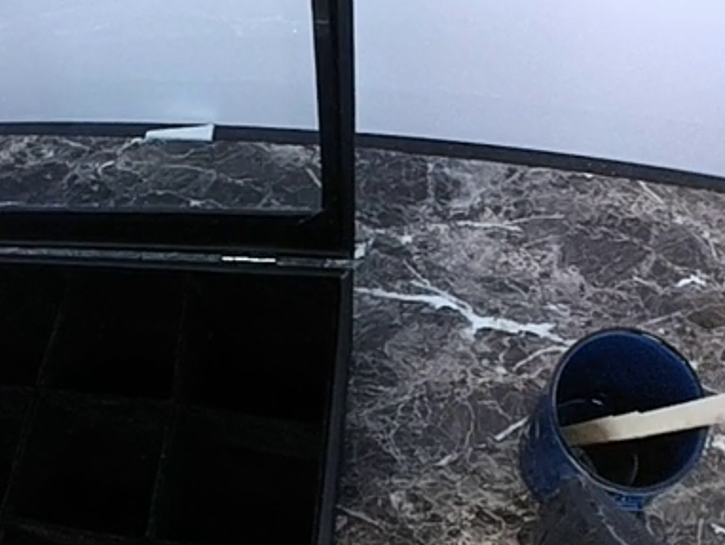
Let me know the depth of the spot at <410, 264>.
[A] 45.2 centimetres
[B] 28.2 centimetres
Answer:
[A] 45.2 centimetres
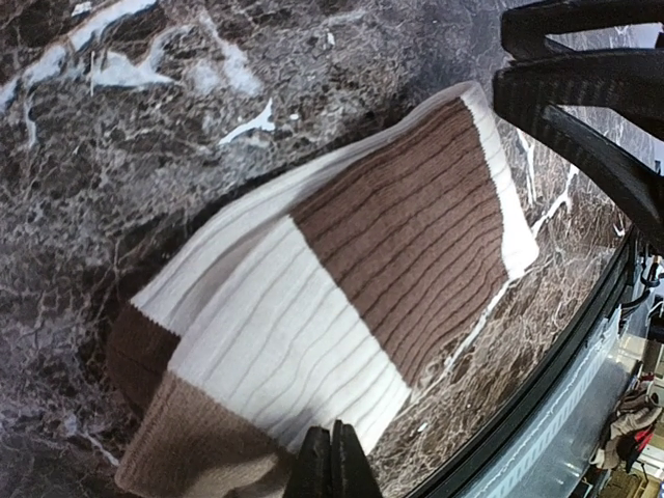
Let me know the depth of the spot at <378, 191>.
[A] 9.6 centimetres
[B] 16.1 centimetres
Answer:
[A] 9.6 centimetres
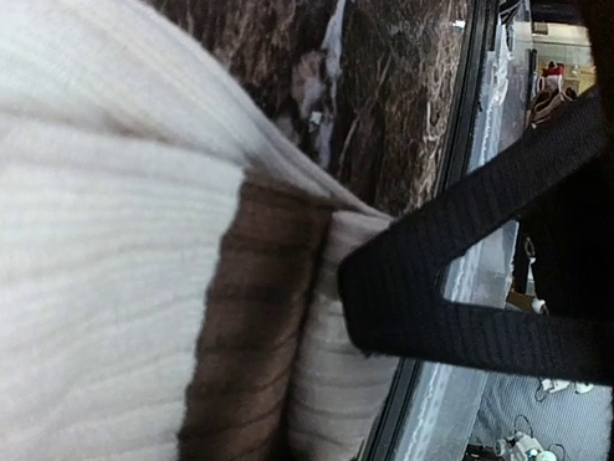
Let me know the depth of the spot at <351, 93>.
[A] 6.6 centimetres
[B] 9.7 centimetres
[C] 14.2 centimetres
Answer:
[B] 9.7 centimetres
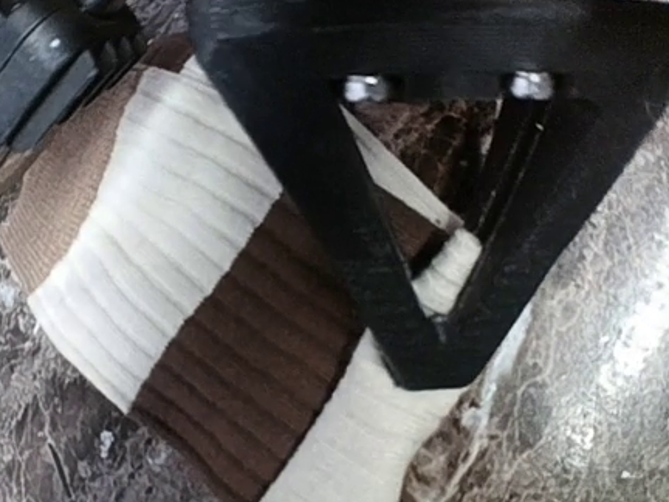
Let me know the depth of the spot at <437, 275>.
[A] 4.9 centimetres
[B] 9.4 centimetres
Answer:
[B] 9.4 centimetres
